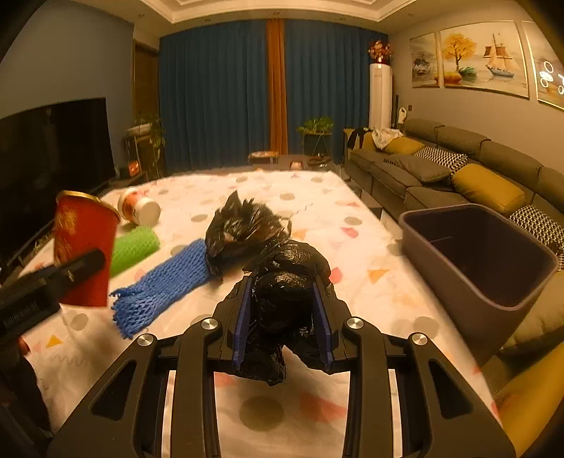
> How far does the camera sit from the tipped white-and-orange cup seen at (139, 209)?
33 cm.
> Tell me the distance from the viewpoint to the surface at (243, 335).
8 cm.
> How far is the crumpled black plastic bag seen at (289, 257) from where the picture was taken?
12 cm.
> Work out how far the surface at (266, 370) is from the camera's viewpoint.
10 cm.
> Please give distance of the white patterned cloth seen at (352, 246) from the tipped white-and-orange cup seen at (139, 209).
36 cm.
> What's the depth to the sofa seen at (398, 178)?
148 cm.
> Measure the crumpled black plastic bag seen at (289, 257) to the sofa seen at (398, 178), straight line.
169 cm.
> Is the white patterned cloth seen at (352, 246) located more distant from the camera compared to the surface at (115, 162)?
No.
